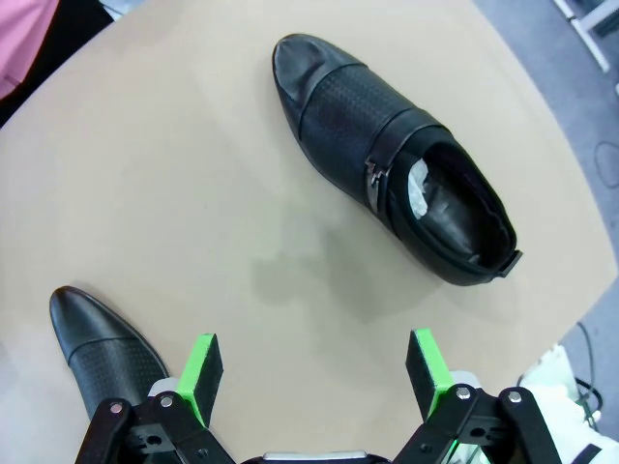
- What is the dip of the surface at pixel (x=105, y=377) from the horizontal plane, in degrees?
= 15
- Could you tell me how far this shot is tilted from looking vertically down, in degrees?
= 1
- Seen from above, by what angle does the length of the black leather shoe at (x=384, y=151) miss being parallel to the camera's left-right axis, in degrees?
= 50
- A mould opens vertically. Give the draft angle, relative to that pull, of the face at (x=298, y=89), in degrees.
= 60
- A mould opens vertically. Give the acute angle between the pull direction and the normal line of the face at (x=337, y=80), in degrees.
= 24
